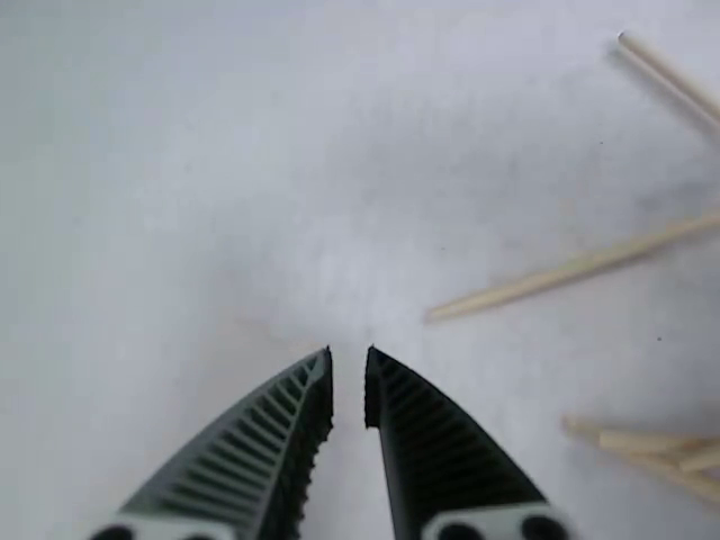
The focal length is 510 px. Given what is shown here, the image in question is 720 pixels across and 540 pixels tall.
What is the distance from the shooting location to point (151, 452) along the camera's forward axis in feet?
0.661

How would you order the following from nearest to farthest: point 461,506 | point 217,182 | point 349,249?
point 461,506 < point 349,249 < point 217,182

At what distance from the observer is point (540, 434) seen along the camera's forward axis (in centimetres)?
16.1

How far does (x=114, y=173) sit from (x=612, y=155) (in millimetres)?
235

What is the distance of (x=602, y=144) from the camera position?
7.46 inches

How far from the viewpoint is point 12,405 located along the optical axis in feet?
0.761

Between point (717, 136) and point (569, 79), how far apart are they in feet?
0.187

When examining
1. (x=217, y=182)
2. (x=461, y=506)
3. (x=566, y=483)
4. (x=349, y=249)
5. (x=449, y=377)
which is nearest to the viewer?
(x=461, y=506)

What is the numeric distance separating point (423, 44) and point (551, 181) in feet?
0.304

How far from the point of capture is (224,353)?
207 millimetres

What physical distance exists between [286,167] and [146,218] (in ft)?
0.245

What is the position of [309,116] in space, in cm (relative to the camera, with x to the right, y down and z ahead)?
(-2.4, -7.2, 23.9)

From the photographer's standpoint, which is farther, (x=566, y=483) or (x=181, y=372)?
(x=181, y=372)

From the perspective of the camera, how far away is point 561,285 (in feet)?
0.574

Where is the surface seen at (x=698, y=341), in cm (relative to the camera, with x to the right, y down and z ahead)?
(10.4, 2.2, 15.7)

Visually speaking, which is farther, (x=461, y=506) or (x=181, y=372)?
(x=181, y=372)

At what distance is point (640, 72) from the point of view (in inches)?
7.68

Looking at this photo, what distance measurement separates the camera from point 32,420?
22.5 centimetres

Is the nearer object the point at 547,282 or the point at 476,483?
the point at 476,483

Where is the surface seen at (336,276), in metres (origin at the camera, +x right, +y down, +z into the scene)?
(-0.010, 0.003, 0.204)

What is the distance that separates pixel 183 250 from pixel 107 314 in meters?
0.046

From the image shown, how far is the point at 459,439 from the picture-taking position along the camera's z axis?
9.9cm

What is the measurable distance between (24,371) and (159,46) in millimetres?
189
